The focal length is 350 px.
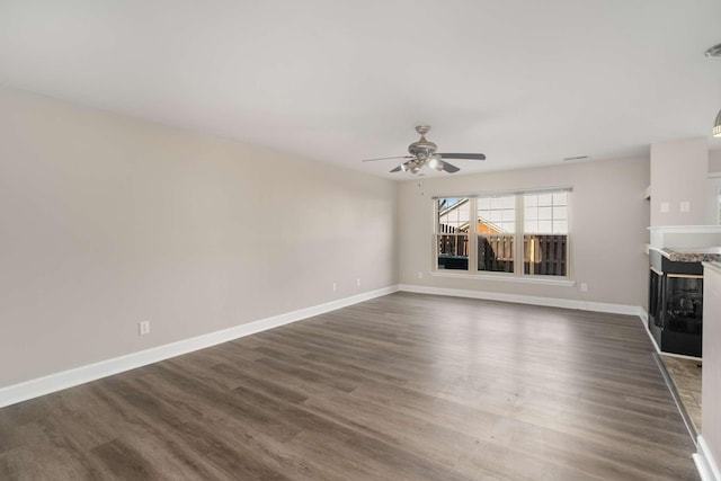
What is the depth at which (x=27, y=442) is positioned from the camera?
219cm

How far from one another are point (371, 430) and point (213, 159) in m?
3.35

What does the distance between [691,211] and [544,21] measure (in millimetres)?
3720

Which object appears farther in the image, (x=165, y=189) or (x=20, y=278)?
(x=165, y=189)

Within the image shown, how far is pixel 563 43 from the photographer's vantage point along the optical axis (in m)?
2.11

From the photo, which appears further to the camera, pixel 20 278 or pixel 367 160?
pixel 367 160

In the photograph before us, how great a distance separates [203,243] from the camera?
4004 millimetres

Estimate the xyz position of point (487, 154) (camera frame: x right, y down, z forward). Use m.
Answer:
(1.84, -1.24, 5.08)

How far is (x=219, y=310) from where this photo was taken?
4172mm

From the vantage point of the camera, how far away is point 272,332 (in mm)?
4531

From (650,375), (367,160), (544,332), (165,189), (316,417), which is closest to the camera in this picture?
(316,417)

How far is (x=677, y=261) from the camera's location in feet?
11.6

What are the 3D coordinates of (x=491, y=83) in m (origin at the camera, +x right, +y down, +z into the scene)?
(1.01, -1.21, 2.71)

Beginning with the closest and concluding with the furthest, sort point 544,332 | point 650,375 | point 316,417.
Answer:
1. point 316,417
2. point 650,375
3. point 544,332

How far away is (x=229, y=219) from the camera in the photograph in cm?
427

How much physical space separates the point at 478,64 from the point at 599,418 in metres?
2.56

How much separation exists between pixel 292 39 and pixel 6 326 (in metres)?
3.02

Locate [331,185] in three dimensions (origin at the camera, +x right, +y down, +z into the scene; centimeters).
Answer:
(-48, -92, 582)

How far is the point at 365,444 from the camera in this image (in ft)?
6.99

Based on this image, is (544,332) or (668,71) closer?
(668,71)

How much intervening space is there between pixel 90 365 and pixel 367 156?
4.00 m

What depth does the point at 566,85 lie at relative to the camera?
2719mm

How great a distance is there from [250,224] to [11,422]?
274cm
